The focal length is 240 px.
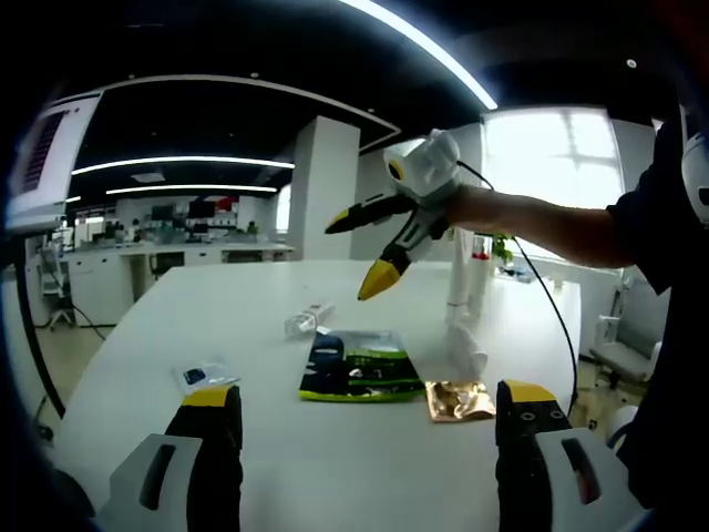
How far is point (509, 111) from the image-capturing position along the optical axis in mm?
1836

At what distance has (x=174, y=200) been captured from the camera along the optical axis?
3643mm

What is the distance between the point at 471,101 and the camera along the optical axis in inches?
81.83

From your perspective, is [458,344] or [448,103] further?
[448,103]

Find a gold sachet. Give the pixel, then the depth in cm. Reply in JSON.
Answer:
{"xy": [460, 399], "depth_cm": 18.8}

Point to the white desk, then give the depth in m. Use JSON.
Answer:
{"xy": [332, 466], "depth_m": 0.117}

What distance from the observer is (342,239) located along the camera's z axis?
309.2 cm

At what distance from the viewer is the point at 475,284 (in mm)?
435

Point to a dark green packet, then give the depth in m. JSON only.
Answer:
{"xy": [357, 366], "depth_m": 0.246}

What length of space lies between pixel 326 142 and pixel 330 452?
125.54 inches

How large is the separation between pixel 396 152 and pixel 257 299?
394mm

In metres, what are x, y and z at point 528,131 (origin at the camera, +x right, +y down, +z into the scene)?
(1.816, -1.652, 1.739)

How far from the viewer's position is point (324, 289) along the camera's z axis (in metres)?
0.603

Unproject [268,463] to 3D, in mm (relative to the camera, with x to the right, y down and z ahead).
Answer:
(-63, 119, 109)

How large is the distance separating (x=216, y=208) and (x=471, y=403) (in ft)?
17.487

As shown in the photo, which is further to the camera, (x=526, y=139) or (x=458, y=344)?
(x=526, y=139)

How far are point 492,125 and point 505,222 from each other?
2877mm

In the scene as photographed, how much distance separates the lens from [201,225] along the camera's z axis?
3829mm

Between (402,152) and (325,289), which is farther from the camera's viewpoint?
(325,289)

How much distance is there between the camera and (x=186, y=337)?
0.827 ft

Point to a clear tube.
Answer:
[307, 319]
